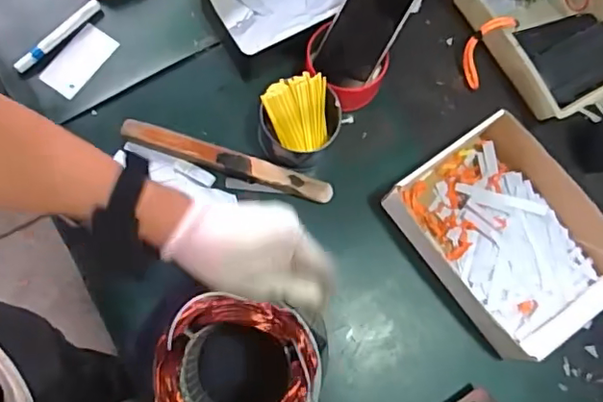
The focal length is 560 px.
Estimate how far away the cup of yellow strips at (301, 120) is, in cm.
69.7
